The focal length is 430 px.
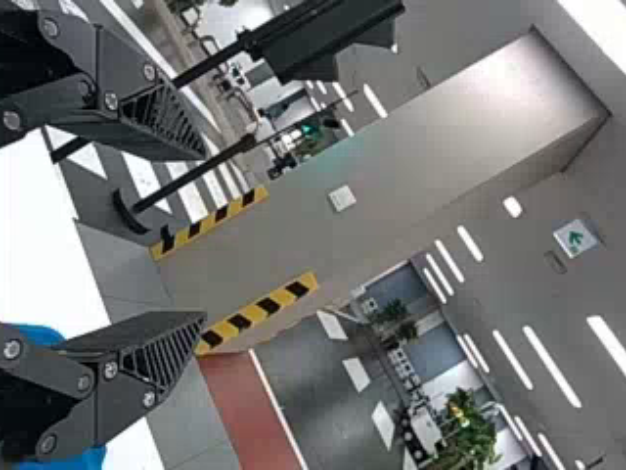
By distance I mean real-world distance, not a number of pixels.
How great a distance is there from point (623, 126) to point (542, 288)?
291.4 centimetres

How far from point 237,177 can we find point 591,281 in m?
5.144

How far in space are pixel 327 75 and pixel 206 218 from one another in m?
1.129

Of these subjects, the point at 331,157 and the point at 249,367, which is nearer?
the point at 331,157

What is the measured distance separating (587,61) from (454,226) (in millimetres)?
1238

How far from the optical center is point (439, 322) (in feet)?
35.723

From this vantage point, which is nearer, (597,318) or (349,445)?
(597,318)

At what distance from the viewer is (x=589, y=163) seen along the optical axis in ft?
8.677

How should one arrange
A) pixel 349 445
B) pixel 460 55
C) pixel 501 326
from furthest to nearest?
1. pixel 501 326
2. pixel 349 445
3. pixel 460 55

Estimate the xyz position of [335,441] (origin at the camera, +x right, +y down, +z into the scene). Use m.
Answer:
(0.224, 2.023, 4.150)

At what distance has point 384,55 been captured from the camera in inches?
220.32

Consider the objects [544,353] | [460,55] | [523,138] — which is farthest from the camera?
[544,353]

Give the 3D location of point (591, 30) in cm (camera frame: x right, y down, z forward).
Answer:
(139.9, -103.0, 200.8)

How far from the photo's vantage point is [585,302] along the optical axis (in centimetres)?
381.3

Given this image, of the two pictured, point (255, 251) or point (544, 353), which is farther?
point (544, 353)

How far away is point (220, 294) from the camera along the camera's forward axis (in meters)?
2.505

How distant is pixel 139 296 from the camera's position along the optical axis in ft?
7.501

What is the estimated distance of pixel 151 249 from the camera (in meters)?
2.686

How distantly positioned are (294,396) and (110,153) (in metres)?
2.440

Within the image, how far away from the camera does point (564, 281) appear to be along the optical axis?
400.6cm

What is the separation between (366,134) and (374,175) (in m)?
0.277

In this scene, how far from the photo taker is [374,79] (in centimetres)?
658.5

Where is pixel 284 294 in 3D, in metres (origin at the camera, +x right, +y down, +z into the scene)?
(-0.156, 0.337, 2.426)
